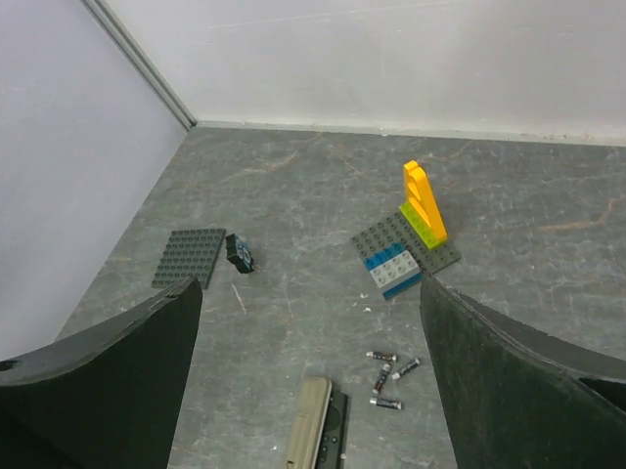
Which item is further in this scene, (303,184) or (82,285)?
(82,285)

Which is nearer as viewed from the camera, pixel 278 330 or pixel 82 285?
pixel 278 330

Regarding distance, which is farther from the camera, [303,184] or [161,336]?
[303,184]

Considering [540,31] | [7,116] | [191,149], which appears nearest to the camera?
[540,31]

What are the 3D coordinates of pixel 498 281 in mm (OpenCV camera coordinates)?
(261, 67, 594)

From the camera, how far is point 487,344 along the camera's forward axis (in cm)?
9.0

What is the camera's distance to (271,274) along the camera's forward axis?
29.14 inches

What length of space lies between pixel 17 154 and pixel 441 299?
35.34 inches

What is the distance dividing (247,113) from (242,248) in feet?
1.304

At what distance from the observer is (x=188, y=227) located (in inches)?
34.58

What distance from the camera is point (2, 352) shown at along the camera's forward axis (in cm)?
81.3

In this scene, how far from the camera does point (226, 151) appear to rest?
0.966m

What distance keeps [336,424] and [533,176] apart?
1.569 feet

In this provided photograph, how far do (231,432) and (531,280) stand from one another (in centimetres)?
47.8

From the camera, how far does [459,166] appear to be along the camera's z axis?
72.2 cm

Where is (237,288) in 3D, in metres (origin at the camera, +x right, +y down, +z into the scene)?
(-0.134, 0.096, 0.749)

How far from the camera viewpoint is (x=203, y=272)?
79.4 cm

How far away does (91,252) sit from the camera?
94.0cm

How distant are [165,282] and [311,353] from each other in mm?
342

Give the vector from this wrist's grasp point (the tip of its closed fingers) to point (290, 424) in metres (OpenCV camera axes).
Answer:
(-0.031, 0.249, 0.441)

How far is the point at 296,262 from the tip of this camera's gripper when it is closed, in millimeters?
585

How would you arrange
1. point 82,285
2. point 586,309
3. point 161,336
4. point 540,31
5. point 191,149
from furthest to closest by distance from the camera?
1. point 191,149
2. point 82,285
3. point 540,31
4. point 586,309
5. point 161,336

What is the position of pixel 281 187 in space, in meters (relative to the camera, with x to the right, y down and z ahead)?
(-0.064, -0.095, 0.844)

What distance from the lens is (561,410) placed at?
0.210 ft

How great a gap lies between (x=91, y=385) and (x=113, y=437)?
1.6 centimetres

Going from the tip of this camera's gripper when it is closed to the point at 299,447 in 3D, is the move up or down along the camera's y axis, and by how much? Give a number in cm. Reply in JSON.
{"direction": "down", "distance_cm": 25.8}

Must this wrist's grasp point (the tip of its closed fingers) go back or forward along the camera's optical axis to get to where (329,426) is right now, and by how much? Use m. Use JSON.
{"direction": "forward", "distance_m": 0.409}
